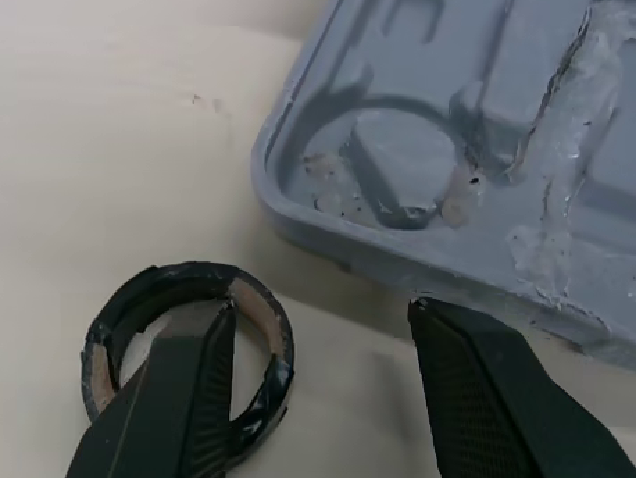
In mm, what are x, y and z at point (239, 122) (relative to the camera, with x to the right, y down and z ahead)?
(-21, -30, 145)

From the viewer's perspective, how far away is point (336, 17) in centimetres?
14.1

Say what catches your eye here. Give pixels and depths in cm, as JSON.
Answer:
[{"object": "tape roll", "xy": [165, 281], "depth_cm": 10.5}]

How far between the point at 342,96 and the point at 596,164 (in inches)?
2.35

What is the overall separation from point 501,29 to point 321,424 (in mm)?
111

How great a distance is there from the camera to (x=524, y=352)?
7.4 cm

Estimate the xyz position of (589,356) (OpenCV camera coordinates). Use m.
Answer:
(0.053, 0.023, 0.109)

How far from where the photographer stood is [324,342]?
0.111 m

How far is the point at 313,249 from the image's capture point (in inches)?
4.45

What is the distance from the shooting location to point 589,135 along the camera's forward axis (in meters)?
0.132

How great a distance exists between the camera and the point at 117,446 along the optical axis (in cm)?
6.0

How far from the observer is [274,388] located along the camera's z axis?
99mm

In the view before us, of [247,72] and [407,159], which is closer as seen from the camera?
[407,159]

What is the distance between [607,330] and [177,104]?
0.115m

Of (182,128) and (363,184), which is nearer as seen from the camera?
(363,184)

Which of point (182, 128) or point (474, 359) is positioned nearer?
point (474, 359)

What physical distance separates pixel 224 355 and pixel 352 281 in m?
0.042

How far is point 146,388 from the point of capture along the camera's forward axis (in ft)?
0.219
